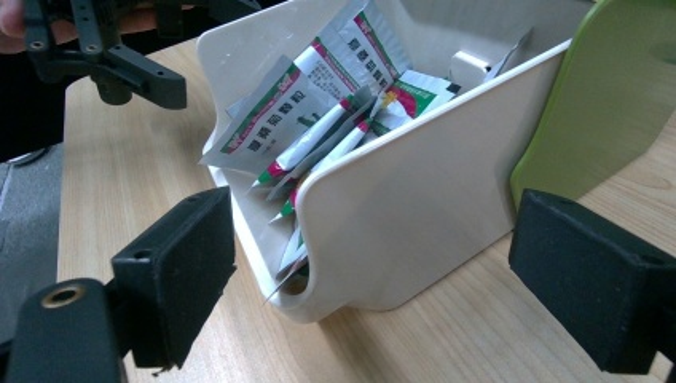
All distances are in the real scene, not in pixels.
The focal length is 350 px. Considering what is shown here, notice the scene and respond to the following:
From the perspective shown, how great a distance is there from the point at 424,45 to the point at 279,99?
0.336 feet

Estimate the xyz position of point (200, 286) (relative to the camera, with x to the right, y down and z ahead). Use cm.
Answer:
(-3.0, 2.1, 7.4)

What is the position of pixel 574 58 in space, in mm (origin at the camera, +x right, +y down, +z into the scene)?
(77, -43, 112)

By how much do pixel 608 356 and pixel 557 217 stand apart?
29 millimetres

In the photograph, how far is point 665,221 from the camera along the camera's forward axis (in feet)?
0.626

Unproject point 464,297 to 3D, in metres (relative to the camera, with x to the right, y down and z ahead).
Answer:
(0.065, 0.055, 0.177)

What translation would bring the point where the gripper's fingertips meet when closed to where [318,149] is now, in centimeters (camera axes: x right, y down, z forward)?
(-1.8, -2.7, 6.0)

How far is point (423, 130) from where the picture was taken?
101 millimetres

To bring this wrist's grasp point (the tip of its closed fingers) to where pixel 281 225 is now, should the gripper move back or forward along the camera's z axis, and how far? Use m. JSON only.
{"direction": "forward", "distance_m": 0.059}

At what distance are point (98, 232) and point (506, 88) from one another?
27.5 centimetres

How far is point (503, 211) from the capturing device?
16.8cm

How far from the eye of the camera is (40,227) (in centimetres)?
131.0

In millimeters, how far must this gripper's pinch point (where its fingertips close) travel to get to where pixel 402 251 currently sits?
37

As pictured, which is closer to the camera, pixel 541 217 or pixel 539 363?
pixel 541 217

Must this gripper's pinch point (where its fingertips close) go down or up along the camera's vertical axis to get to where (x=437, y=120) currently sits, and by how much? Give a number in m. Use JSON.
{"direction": "up", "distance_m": 0.027}

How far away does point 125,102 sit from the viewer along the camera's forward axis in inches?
11.29

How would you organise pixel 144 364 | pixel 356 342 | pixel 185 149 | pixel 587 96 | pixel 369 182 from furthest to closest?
1. pixel 185 149
2. pixel 356 342
3. pixel 587 96
4. pixel 369 182
5. pixel 144 364

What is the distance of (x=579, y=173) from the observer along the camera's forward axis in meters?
0.180

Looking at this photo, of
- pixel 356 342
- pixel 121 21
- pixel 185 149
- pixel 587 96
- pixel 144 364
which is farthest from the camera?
pixel 185 149

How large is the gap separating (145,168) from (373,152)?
266 mm

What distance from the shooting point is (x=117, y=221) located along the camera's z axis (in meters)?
0.256

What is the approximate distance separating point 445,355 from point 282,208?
0.104 metres

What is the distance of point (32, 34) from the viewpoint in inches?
6.94

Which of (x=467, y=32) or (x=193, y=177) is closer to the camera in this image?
(x=467, y=32)

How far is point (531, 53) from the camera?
157 millimetres

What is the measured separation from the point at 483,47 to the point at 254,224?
14.7 centimetres

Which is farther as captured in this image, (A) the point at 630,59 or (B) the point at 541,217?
(A) the point at 630,59
